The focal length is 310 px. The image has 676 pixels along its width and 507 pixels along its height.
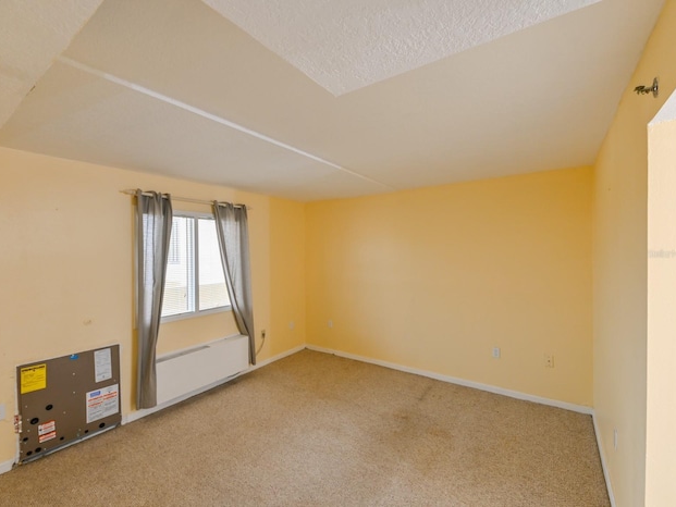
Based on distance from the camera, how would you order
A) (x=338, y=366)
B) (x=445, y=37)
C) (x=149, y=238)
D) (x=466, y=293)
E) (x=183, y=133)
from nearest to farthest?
(x=445, y=37) → (x=183, y=133) → (x=149, y=238) → (x=466, y=293) → (x=338, y=366)

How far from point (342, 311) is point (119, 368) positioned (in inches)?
104

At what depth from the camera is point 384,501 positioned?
6.07 feet

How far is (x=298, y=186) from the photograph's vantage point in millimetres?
3588

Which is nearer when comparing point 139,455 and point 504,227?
point 139,455

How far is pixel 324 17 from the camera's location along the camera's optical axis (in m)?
0.90

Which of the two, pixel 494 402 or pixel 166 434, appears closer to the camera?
pixel 166 434

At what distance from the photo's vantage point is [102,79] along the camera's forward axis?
1327 millimetres

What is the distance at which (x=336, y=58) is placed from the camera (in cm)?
107

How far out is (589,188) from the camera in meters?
2.78

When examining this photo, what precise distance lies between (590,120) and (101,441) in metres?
4.18

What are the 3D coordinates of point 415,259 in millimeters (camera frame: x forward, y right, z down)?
(3793, 964, 73)

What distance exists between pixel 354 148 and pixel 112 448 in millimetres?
2968

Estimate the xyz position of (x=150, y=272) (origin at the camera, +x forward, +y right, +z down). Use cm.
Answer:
(288, -175, 18)

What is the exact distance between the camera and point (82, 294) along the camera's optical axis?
2.55 m

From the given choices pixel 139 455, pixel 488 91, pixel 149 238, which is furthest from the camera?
pixel 149 238

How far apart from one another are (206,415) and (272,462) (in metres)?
1.02

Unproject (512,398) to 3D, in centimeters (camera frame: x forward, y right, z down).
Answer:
(312, 179, 149)

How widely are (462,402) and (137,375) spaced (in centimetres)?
312

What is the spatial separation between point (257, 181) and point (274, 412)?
2.34 m

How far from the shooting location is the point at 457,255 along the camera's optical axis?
3.49 metres

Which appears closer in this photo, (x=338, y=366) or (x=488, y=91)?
(x=488, y=91)

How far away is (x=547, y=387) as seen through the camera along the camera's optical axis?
2.99 meters
